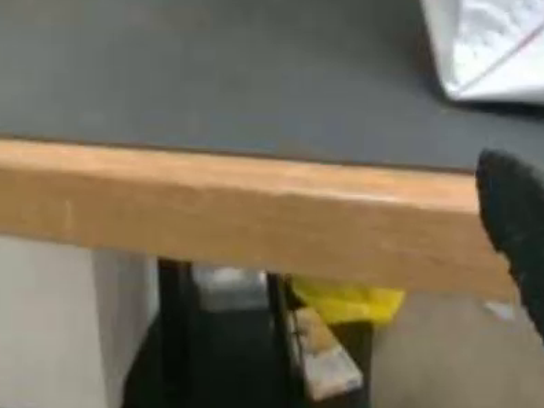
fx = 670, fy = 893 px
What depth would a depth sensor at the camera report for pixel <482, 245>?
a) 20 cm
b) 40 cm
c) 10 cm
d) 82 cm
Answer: a
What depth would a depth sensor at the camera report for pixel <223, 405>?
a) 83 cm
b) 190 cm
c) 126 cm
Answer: c
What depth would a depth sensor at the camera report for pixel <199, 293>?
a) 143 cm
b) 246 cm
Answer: a
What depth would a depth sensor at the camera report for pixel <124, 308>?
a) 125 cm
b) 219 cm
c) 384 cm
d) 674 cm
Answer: a
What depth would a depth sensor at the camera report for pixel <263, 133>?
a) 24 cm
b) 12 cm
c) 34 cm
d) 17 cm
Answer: a
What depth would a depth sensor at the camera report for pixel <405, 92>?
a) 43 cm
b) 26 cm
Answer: b
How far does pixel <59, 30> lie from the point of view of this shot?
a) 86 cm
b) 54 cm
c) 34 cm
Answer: c
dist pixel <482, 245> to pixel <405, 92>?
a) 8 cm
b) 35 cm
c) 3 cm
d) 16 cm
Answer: a
